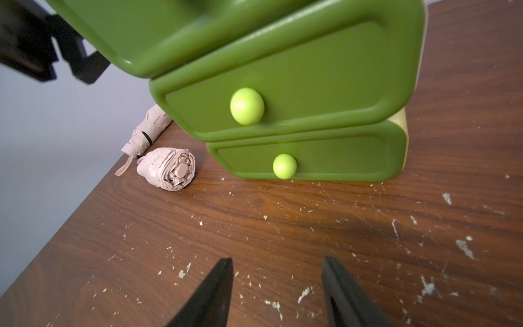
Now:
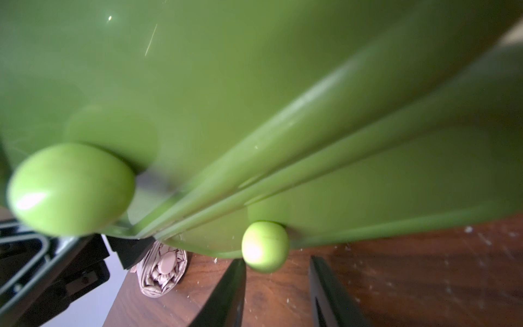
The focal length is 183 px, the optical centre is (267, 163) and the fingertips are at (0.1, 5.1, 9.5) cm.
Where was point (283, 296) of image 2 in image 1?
[275, 201]
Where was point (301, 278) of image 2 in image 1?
[289, 194]
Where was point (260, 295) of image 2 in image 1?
[259, 199]
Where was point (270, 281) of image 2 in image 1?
[268, 193]
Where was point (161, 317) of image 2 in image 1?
[162, 206]
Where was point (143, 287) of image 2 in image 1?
[161, 179]
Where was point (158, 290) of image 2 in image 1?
[171, 186]
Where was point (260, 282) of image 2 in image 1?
[261, 193]
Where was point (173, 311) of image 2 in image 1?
[178, 204]
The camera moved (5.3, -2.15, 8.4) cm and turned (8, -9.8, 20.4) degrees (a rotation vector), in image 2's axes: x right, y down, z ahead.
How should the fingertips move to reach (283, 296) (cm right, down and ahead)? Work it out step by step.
Same point in image 1: (275, 201)
Lens distortion: small
Without the rotation = (275, 201) rotated by (-8, 9.8, -20.4) degrees = (326, 218)
Parallax in y = 218 - 296 = -78 px
Pixels from centre = 218 - 163 = 55 px
Depth = (focal length * move down - pixels from centre * move ahead) / parallax = (183 * (-2.15) - 55 * 8.4) / (-78) = (-393.45 - 462) / (-78) = -855.45 / (-78) = 11.0 cm
Right of the camera ~ 0.9 cm
Down from the camera ~ 7.4 cm
From the fingertips = (right, down, depth) - fingertips = (0.9, 7.4, 11.0) - (0.1, 5.1, 9.5) = (0.8, 2.3, 1.5) cm
Between the fingers? no
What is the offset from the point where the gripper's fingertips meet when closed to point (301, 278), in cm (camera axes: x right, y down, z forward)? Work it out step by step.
Same point in image 1: (289, 194)
Lens distortion: small
Without the rotation = (289, 194) rotated by (-8, 9.8, -20.4) degrees = (337, 206)
Parallax in y = 206 - 278 = -72 px
Pixels from centre = 206 - 163 = 43 px
Depth = (focal length * move down - pixels from centre * move ahead) / parallax = (183 * (-2.15) - 43 * 8.4) / (-72) = (-393.45 - 361.2) / (-72) = -754.65 / (-72) = 10.5 cm
Right of the camera ~ 1.9 cm
Down from the camera ~ 6.1 cm
From the fingertips = (right, down, depth) - fingertips = (1.9, 6.1, 10.5) - (0.1, 5.1, 9.5) = (1.8, 1.0, 1.0) cm
Between the fingers? maybe
